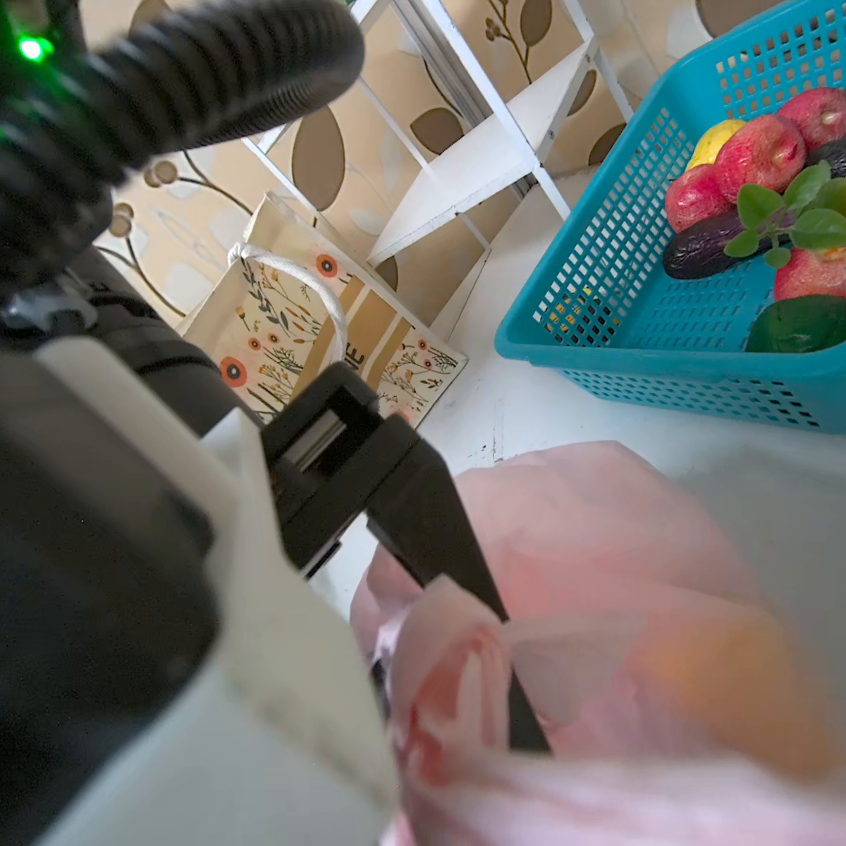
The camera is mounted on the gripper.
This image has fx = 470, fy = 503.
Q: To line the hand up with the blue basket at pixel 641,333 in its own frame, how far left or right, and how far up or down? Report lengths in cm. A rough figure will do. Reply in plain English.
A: Aligning the claw with the blue basket at pixel 641,333 in the gripper frame takes 19 cm right and 5 cm down.
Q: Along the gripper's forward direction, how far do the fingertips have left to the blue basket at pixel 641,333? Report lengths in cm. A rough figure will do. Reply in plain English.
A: The forward offset of the blue basket at pixel 641,333 from the gripper's fingertips along the approach axis is 36 cm.
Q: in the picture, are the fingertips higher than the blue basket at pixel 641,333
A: No.
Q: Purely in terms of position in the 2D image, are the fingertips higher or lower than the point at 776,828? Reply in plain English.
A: The fingertips are higher in the 2D image.
